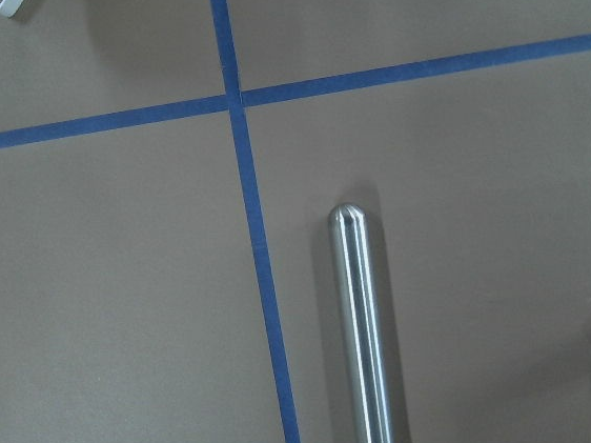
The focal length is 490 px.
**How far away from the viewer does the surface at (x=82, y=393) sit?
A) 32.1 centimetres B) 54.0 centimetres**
A

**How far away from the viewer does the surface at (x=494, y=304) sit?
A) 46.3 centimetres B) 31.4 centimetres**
B

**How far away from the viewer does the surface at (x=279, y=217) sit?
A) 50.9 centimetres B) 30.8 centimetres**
B

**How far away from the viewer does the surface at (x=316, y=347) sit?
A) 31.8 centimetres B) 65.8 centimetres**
A

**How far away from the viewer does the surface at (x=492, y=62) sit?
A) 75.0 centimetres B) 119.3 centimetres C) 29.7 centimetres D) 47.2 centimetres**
C

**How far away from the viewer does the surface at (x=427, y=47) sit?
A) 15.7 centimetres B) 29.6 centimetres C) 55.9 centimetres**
B

